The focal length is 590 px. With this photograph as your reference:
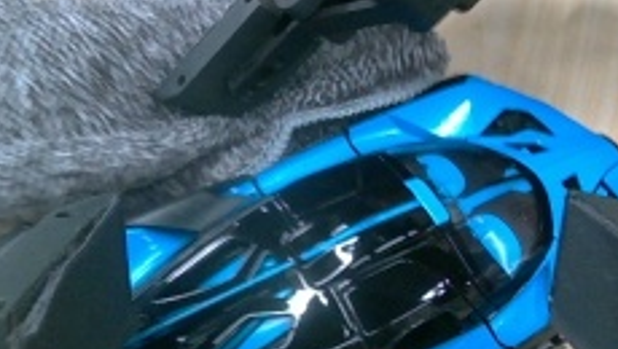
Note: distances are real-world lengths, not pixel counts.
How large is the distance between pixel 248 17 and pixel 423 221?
62 millimetres

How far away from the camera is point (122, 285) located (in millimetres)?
88

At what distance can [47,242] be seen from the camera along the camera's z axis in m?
0.07

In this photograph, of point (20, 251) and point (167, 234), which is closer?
point (20, 251)

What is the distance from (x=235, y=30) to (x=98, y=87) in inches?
1.42

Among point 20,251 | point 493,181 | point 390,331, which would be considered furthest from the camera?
point 493,181

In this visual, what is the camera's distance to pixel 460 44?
19.8 cm

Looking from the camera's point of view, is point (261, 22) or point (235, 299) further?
point (261, 22)

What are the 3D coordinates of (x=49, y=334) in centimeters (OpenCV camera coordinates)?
(-3.0, 1.8, 6.6)

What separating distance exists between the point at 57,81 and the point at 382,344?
0.09 metres

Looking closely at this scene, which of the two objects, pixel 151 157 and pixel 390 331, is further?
pixel 151 157

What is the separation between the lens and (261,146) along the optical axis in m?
0.16

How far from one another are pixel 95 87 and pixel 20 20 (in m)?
0.02

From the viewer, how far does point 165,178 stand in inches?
5.86

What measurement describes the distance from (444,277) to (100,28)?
98mm

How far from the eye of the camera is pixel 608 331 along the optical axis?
0.08 meters

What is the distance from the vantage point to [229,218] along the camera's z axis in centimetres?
12.2

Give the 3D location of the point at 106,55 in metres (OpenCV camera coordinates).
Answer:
(-0.049, -0.029, 0.140)

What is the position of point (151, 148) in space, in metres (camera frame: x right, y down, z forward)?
(-0.039, -0.006, 0.144)

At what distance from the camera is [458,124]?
143 mm

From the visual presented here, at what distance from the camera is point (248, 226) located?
0.392ft

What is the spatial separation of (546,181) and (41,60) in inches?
4.69

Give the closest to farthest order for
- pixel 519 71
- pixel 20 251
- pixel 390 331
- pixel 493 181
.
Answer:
1. pixel 20 251
2. pixel 390 331
3. pixel 493 181
4. pixel 519 71
